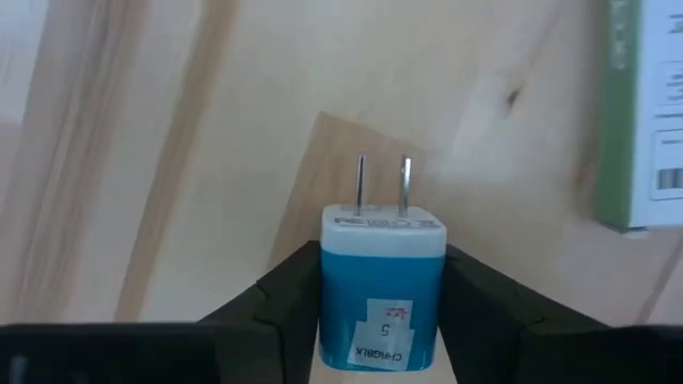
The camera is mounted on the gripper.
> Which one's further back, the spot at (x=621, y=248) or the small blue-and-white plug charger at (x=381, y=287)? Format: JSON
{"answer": "spot at (x=621, y=248)"}
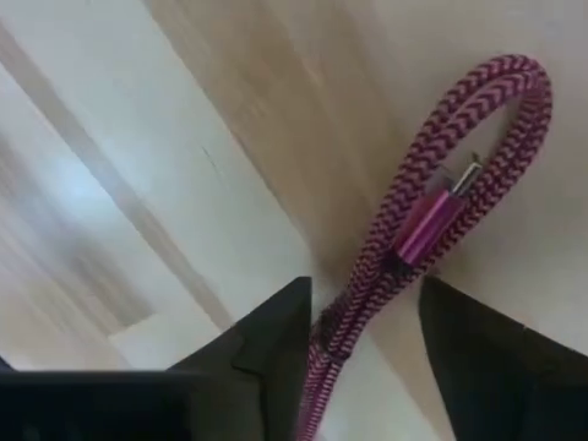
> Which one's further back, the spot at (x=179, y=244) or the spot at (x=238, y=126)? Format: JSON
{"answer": "spot at (x=179, y=244)"}
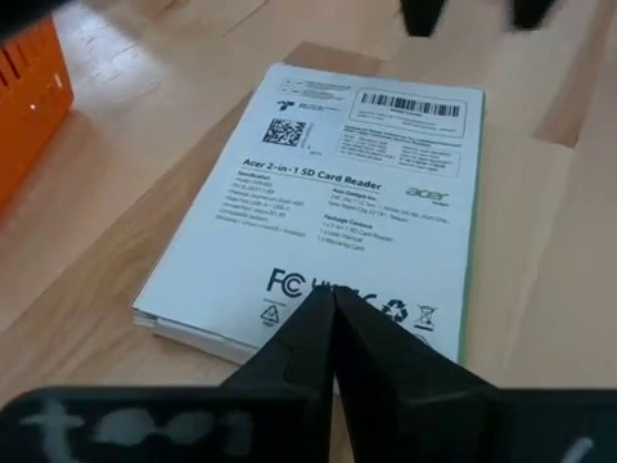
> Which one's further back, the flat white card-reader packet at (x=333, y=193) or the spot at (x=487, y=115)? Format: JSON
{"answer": "spot at (x=487, y=115)"}
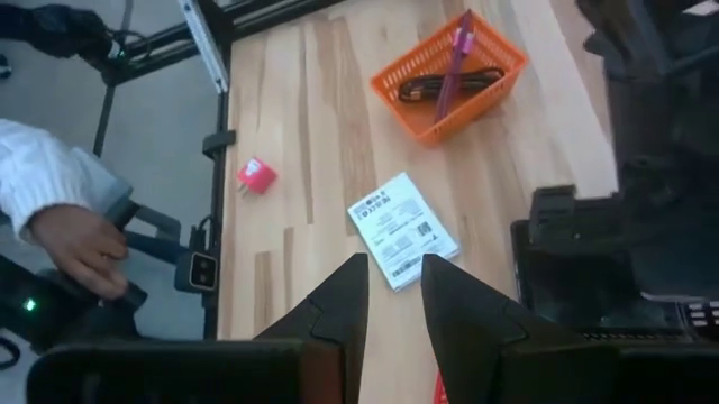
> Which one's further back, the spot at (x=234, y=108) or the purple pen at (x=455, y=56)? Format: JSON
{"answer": "spot at (x=234, y=108)"}
